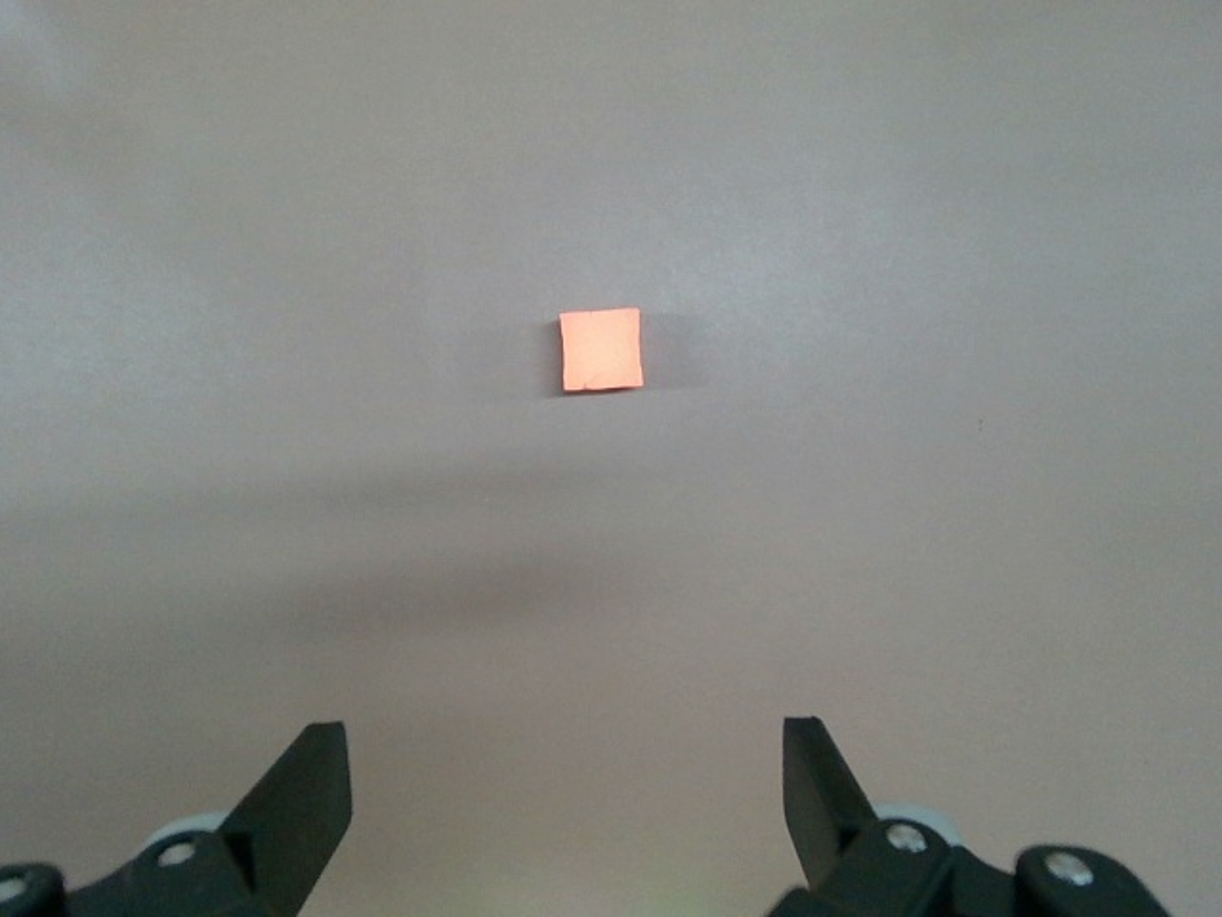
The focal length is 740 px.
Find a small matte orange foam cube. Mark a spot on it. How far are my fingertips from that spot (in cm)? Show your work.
Where the fingertips would meet: at (567, 730), depth ≈ 16.4 cm
Small matte orange foam cube: at (600, 339), depth ≈ 60.6 cm
Ahead = object depth − fingertip depth = 60.6 − 16.4 = 44.2 cm
Right of the fingertips ≈ -0.2 cm
Down from the fingertips ≈ -16.0 cm
Straight-line distance = √(ahead² + right² + down²) = √(44.2² + (-0.2)² + (-16.0)²) = 47.0 cm
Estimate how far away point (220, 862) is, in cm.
10.3
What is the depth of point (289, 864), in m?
0.123
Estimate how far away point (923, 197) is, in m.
0.607
